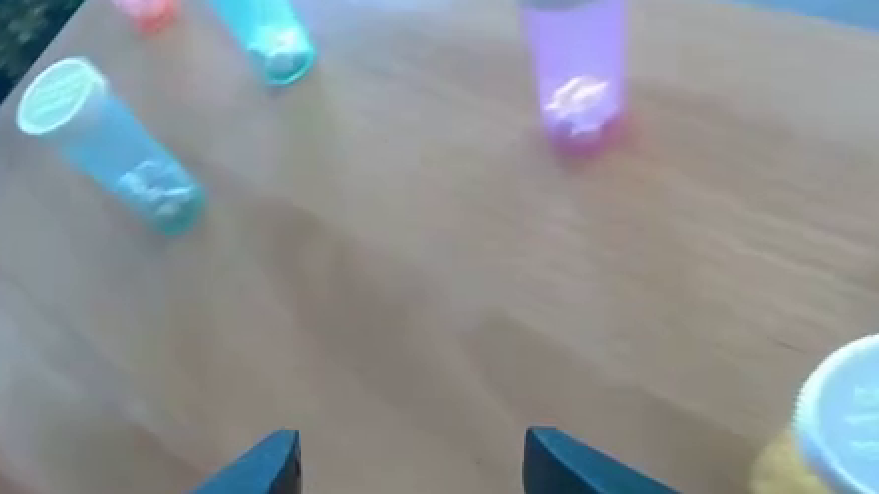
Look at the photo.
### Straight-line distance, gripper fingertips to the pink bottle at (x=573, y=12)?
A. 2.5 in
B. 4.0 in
B

